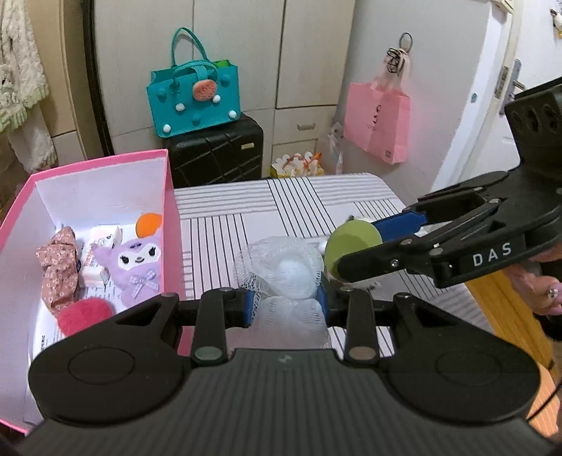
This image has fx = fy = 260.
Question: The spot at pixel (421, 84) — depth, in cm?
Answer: I'd estimate 71.9 cm.

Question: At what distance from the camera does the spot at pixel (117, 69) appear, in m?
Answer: I'd say 0.646 m.

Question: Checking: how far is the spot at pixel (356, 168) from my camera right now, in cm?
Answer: I'd say 116.4 cm.

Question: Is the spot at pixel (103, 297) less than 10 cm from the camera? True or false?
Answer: false

